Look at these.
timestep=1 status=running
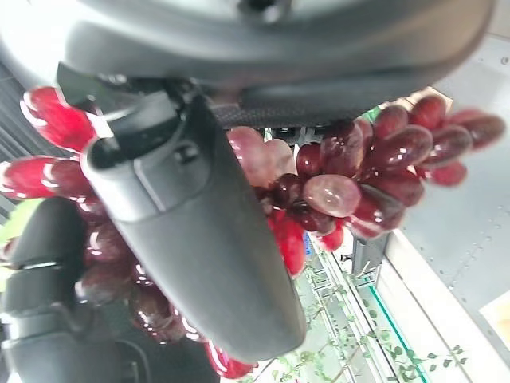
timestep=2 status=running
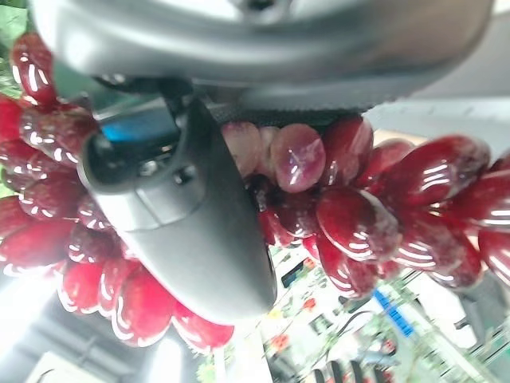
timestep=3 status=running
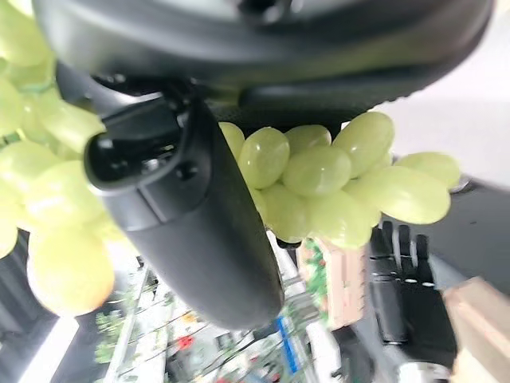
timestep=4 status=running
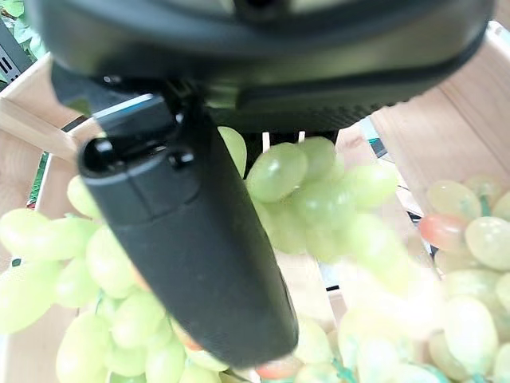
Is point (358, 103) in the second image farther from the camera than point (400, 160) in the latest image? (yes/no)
no
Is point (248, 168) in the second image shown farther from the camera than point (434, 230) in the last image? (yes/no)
no
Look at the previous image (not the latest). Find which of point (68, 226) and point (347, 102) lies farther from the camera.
point (68, 226)
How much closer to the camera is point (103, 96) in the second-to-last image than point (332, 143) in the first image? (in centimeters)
4.6 centimetres
